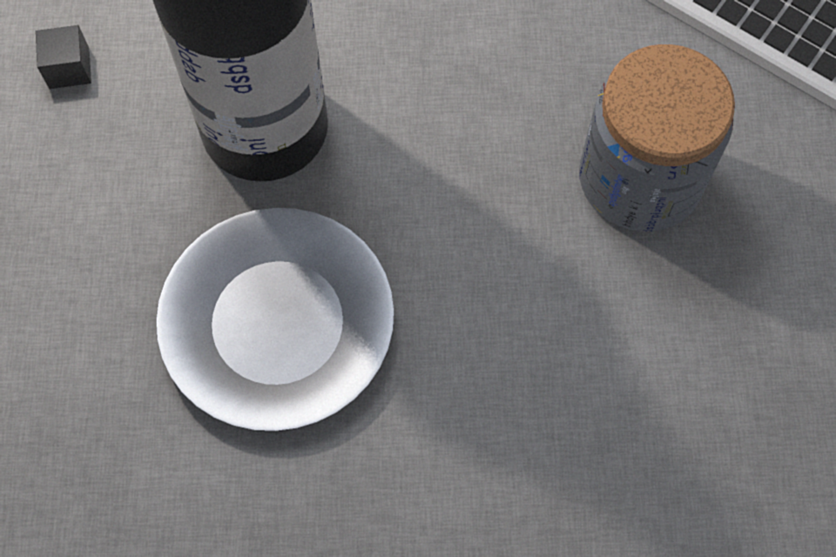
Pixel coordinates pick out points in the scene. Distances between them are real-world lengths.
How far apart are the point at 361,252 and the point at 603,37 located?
0.24 metres

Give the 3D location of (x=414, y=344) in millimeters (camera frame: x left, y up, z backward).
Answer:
(2, -42, -785)

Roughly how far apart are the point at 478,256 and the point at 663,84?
0.17m

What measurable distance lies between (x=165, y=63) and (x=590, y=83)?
299mm

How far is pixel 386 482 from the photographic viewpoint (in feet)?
2.47

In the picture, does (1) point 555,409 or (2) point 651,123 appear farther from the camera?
(1) point 555,409

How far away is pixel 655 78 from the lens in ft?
2.41

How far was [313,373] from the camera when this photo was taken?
0.77m

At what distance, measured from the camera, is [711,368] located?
2.554ft

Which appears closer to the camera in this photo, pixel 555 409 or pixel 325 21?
pixel 555 409

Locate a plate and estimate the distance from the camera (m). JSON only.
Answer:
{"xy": [274, 318], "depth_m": 0.787}

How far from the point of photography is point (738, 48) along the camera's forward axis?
33.74 inches

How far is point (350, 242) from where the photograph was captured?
0.79 metres

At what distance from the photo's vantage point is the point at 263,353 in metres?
0.78

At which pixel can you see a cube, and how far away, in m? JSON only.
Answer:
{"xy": [63, 57], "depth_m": 0.830}

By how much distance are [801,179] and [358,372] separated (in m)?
0.33

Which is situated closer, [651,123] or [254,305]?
[651,123]

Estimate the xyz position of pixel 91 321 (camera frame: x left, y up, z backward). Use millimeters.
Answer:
(211, -28, -791)

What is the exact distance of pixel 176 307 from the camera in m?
0.78
